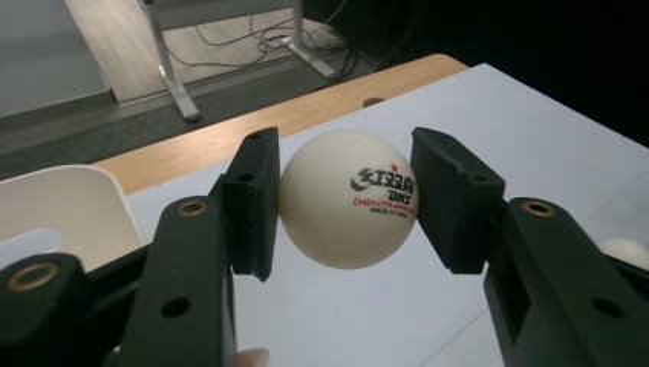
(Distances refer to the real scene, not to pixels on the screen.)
d(point (155, 300), point (120, 87)) = 2.00 m
the printed ball at pixel (348, 201) / point (300, 266) distance = 0.23 m
extra depth of point (120, 87) over the printed ball at pixel (348, 201) = 1.60 m
